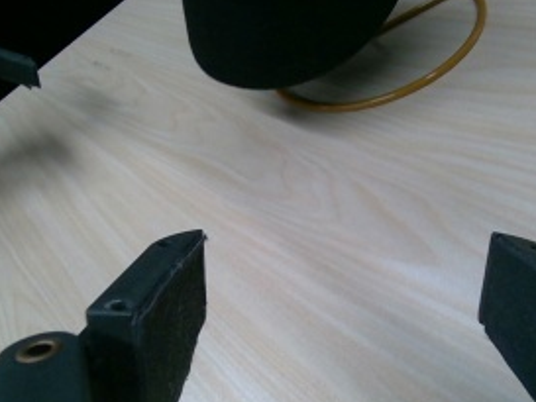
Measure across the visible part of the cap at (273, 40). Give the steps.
Actual size ≈ 10.2 cm
Edge pixels: (189, 40), (370, 40)
Size in the image = 370 - 189 = 181 px
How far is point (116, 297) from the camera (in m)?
0.070
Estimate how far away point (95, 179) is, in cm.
35.0
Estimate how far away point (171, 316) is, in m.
0.078
